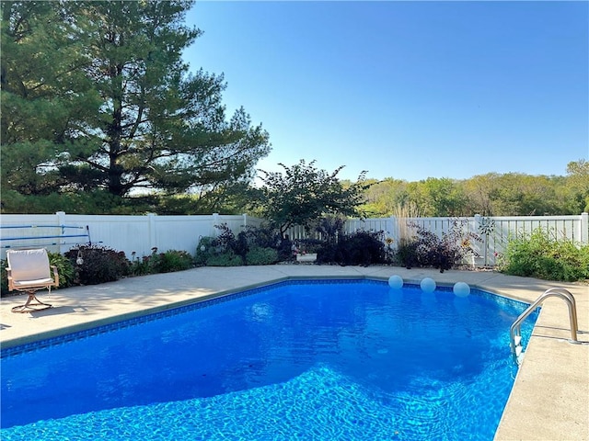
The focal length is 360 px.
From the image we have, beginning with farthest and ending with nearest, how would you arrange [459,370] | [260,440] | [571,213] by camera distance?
[571,213], [459,370], [260,440]

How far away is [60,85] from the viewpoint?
32.4 feet

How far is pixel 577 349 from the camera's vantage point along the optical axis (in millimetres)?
3279

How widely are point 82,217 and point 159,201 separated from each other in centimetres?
573

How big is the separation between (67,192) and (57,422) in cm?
1048

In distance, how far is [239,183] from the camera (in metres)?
13.5

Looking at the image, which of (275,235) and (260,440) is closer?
(260,440)

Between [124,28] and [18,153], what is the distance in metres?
5.75

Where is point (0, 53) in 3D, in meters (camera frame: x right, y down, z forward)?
(-6.99, -3.97, 8.65)

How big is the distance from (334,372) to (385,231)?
713 cm

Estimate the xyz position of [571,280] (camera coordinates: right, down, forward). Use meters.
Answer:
(5.38, 1.17, 7.06)

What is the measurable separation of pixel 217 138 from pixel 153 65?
300 centimetres

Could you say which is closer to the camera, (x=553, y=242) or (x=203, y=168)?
(x=553, y=242)

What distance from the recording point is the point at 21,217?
22.7 ft

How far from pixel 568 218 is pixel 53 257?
1094 cm

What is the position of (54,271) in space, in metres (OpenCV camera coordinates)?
(-3.79, 0.81, 5.75)

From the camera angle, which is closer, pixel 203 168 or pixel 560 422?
pixel 560 422

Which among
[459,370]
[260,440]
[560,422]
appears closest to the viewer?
[560,422]

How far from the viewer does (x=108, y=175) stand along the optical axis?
41.2 feet

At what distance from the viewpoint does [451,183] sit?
2408 cm

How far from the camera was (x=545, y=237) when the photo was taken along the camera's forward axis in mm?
7957

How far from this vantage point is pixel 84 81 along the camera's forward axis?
1018cm

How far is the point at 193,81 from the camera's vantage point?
13078 mm
